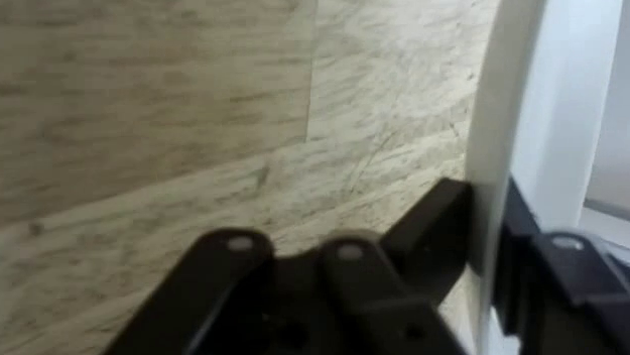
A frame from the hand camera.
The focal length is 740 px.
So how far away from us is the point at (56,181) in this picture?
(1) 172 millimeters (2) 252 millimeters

1

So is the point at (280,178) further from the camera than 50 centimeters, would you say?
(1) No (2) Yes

1

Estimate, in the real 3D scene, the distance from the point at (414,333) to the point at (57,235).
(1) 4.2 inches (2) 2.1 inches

1

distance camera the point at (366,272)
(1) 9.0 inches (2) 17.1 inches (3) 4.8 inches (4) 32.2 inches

3

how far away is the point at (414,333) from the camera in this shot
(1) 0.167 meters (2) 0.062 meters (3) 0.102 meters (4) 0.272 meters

3

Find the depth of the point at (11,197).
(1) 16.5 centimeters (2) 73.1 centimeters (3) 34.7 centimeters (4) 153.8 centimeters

1

